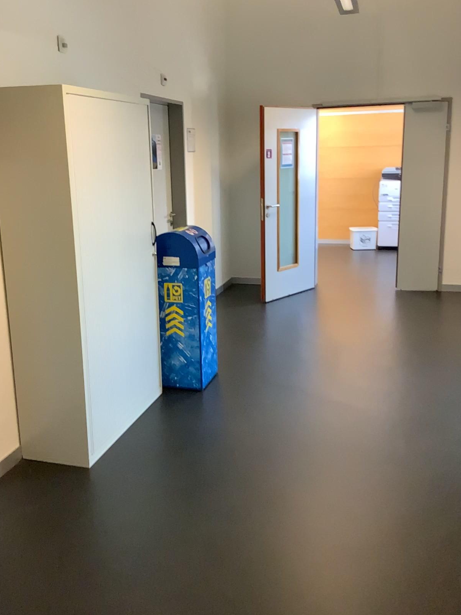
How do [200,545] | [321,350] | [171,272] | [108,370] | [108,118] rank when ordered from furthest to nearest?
[321,350]
[171,272]
[108,370]
[108,118]
[200,545]

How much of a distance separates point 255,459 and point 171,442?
0.51m

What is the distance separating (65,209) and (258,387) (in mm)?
1938

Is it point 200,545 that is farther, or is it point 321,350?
point 321,350

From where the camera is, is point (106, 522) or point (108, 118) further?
point (108, 118)

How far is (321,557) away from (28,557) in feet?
3.83

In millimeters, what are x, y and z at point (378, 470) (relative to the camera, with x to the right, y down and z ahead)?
(733, 808, 3083)

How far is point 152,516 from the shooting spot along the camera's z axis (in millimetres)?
2744

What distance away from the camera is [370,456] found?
3.23m

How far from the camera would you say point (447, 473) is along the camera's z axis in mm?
3043

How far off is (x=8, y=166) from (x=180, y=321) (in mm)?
1531

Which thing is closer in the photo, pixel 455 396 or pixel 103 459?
pixel 103 459

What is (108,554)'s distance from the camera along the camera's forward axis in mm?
2493

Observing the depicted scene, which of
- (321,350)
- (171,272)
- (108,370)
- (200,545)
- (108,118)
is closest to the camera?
(200,545)

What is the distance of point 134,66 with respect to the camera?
14.9ft

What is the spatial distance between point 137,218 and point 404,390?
6.74ft

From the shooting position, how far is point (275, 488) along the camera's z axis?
9.68 feet

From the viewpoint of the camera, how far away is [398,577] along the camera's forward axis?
2349 mm

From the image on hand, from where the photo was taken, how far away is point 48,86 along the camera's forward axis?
9.27 ft

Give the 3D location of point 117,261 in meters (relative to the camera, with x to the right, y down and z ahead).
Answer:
(-0.63, -0.26, 3.38)

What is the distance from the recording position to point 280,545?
254cm

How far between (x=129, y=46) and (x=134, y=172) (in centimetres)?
148

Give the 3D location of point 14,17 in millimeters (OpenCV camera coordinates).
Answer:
(-1081, -1448, 2963)
